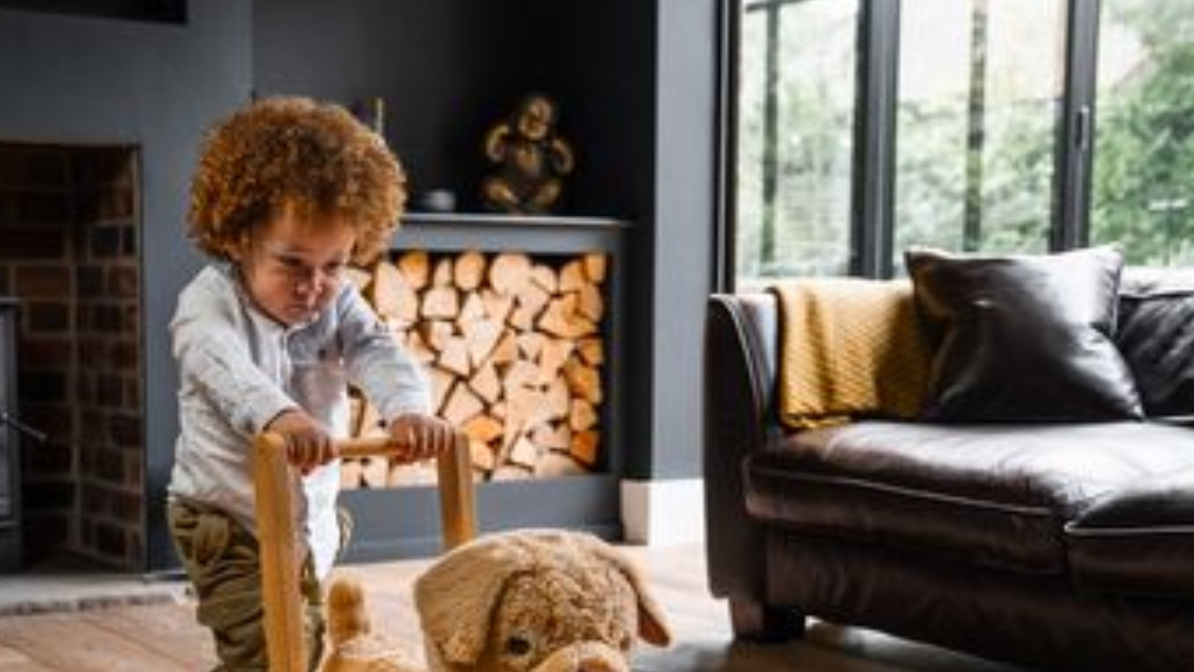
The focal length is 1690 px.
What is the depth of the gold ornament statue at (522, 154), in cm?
466.8
